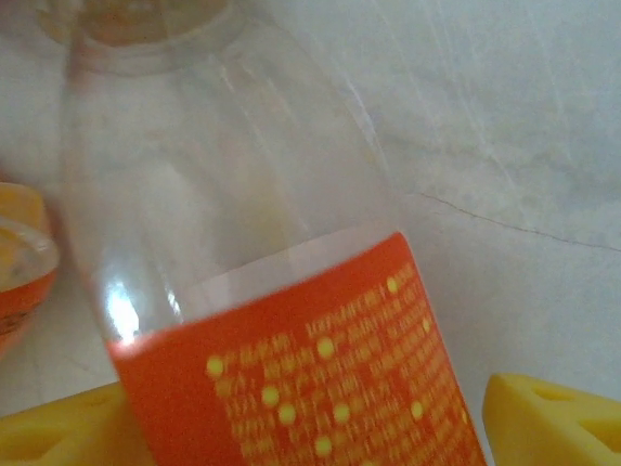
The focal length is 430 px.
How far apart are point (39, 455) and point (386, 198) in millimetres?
87

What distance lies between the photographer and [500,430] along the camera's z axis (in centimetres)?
8.6

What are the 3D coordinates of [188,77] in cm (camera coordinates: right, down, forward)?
(-3.1, -3.9, 10.8)

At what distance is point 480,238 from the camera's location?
107 mm

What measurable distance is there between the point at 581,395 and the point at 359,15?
9.4cm

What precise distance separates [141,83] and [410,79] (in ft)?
0.220

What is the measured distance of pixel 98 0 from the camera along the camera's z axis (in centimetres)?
10.3

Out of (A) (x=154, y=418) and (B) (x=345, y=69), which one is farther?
(B) (x=345, y=69)

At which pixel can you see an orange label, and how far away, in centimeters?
[300, 411], 5.8 centimeters

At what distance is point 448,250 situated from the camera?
109mm

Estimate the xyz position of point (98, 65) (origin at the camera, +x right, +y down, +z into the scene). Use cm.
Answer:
(-5.4, -4.2, 10.8)

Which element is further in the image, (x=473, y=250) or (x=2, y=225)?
(x=473, y=250)

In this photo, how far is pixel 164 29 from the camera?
0.350 ft

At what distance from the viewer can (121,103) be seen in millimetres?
108

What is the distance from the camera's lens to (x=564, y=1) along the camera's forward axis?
0.098 m

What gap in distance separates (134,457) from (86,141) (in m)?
0.076

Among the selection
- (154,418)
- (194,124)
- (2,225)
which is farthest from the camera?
(194,124)

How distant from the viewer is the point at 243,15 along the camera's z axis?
4.12 inches
